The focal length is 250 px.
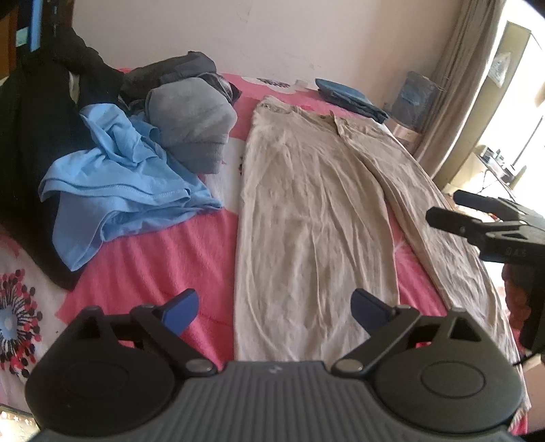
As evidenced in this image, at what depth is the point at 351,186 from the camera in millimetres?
449

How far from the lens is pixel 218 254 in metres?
0.29

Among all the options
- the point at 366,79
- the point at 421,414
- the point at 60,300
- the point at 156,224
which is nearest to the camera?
the point at 421,414

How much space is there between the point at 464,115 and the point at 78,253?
181.1 cm

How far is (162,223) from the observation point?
0.949 ft

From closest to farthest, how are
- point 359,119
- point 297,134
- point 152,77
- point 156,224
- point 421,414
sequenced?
point 421,414
point 156,224
point 152,77
point 297,134
point 359,119

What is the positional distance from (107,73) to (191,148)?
0.700 feet

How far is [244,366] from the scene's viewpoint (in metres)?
0.06

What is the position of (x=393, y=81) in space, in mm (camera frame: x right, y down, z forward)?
(850, -1079, 1434)

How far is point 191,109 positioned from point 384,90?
5.584 ft

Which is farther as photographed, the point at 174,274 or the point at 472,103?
the point at 472,103

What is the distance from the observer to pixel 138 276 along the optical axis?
24.7 cm

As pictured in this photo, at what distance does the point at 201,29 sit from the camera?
1148mm

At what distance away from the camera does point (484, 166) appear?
1.44 meters

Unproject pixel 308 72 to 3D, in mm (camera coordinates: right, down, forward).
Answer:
(228, -1065, 1450)

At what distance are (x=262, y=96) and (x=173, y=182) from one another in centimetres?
49.2

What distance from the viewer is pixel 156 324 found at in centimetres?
8.1

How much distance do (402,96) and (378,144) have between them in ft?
3.98

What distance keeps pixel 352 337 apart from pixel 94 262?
312mm

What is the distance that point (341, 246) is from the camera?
14.22 inches

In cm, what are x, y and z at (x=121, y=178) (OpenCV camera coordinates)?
(-16.9, -5.9, 23.9)

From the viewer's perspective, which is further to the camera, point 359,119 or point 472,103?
point 472,103
